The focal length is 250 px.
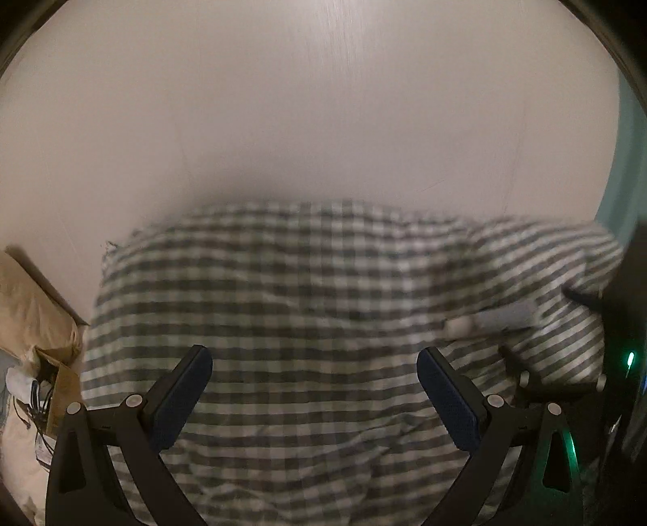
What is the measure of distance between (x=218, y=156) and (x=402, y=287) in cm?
21.0

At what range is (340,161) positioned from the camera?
0.222 metres

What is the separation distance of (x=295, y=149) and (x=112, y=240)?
27.4cm

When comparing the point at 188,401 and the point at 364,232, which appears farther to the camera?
the point at 364,232

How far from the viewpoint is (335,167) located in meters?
0.226

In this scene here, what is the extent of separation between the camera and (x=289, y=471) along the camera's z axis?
4.81 inches

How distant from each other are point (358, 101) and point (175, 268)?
213 millimetres

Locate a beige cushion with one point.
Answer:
(28, 295)

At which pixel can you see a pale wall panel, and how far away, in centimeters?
(323, 121), 19.6 centimeters

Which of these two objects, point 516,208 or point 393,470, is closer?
point 393,470

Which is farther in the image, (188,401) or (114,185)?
(114,185)

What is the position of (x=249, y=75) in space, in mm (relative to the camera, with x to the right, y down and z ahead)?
(-60, -174, 161)

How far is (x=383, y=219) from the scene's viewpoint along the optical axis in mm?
223

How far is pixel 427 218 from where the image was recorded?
234 millimetres

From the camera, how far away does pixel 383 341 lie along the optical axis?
0.186m

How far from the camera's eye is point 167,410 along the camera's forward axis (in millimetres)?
62

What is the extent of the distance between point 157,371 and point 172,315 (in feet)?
0.150

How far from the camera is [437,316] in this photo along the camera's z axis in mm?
197

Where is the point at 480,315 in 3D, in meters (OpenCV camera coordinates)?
(0.147, 0.037, 0.190)
